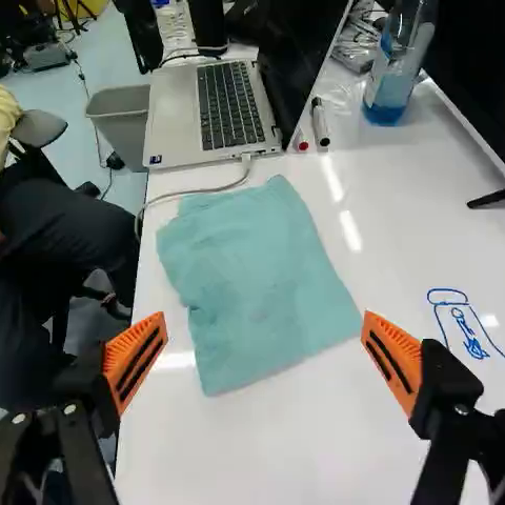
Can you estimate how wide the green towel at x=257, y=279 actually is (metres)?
0.170 m.
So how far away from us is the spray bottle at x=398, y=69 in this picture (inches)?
14.5 in.
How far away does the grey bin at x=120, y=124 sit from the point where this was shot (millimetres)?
1228 mm.
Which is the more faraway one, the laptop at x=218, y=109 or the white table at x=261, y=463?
The laptop.
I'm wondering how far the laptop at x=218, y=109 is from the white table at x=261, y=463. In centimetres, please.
51.5 cm.
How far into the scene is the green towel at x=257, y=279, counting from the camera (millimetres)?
270 mm.
